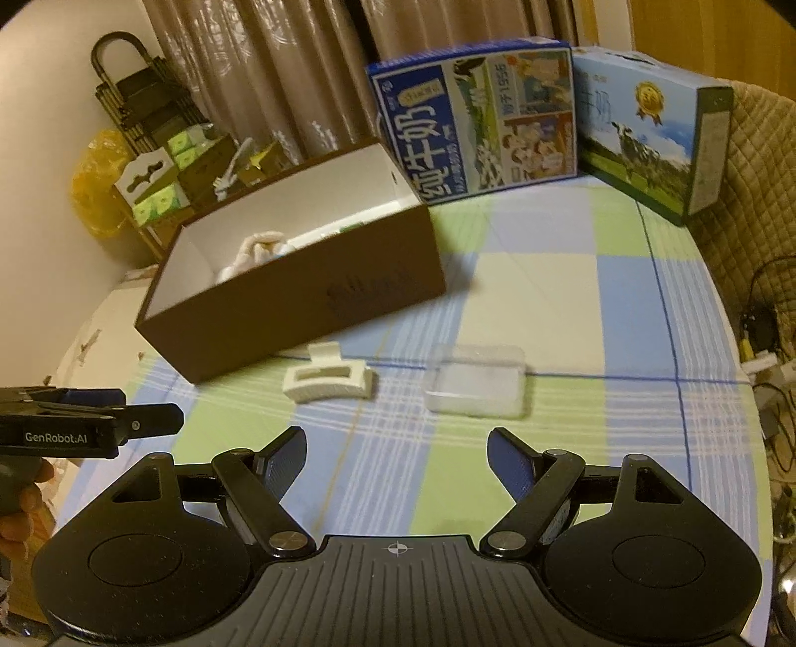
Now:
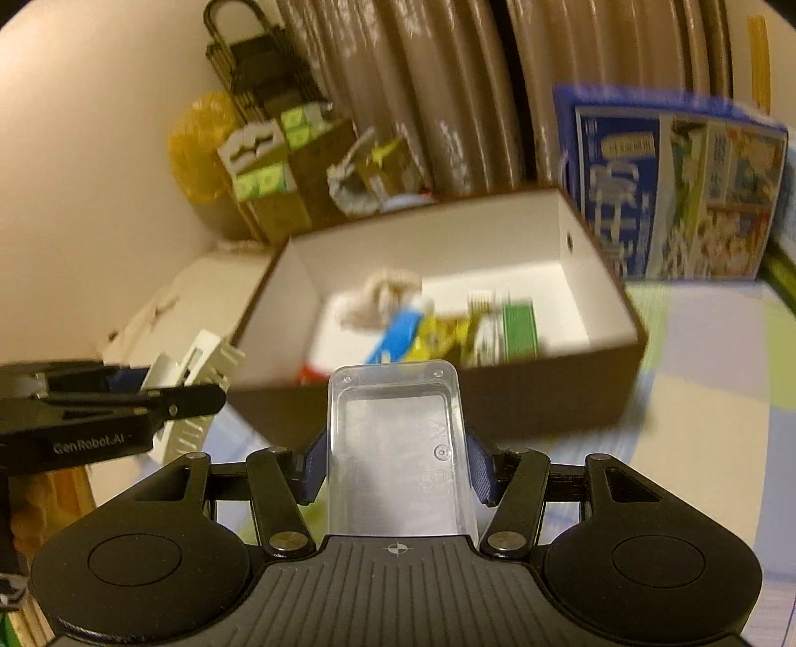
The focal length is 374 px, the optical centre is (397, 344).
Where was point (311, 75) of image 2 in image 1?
[192, 100]
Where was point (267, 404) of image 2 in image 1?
[175, 327]
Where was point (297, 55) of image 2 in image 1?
[178, 83]
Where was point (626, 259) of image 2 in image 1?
[446, 182]
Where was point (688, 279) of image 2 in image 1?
[509, 185]
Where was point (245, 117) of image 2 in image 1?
[136, 150]
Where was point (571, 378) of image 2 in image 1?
[378, 249]
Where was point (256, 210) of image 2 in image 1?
[157, 232]
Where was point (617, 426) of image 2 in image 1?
[446, 295]
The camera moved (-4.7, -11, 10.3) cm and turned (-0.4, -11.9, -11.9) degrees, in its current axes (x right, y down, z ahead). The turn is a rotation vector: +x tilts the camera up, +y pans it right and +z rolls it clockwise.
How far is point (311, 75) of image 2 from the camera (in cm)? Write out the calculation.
In image 1: (192, 100)
Lens distortion: too large to triangulate
Estimated depth: about 154.9 cm
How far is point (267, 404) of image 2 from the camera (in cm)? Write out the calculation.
In image 1: (175, 327)
Lens distortion: too large to triangulate
Estimated depth: about 28.7 cm
